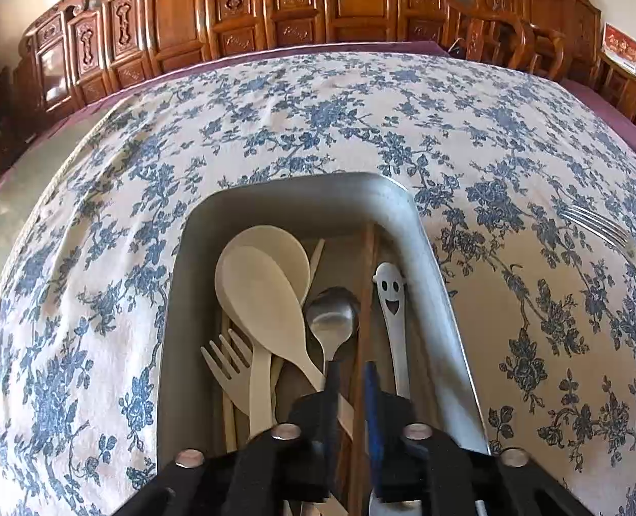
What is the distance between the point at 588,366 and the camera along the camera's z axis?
13.8cm

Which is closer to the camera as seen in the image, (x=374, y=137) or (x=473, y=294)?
(x=473, y=294)

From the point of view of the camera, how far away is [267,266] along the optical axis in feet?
0.567

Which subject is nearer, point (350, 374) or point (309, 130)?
point (350, 374)

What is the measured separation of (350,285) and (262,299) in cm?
5.6

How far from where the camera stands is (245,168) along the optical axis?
0.910 feet

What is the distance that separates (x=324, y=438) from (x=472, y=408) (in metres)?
0.063

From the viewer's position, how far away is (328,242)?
208mm

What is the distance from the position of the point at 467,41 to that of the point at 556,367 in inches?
42.28

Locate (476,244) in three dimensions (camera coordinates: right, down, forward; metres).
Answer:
(0.113, -0.012, 0.204)

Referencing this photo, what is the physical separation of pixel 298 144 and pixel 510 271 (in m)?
0.220

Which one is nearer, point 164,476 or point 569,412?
point 164,476

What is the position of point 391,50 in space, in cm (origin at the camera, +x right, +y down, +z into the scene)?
(22.4, -72.0, 87.9)

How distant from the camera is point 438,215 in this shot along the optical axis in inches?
8.80

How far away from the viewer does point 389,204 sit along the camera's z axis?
0.582ft

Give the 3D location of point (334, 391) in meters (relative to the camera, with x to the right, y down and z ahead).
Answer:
(0.005, 0.044, 0.098)

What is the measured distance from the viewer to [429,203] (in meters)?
0.232

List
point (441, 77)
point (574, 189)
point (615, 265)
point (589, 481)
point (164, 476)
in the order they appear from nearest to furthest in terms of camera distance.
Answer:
point (164, 476)
point (589, 481)
point (615, 265)
point (574, 189)
point (441, 77)

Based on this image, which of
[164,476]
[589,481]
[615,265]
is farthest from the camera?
[615,265]

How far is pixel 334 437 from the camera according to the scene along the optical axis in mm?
78

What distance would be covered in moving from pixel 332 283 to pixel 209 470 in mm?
139

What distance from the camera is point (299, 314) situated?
16.2cm

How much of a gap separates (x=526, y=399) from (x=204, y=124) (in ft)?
1.387
